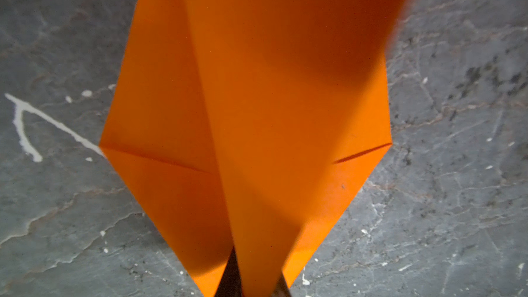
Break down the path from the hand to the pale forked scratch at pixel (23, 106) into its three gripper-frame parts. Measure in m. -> Left 0.083 meters / up 0.064 meters / forward 0.009 meters.
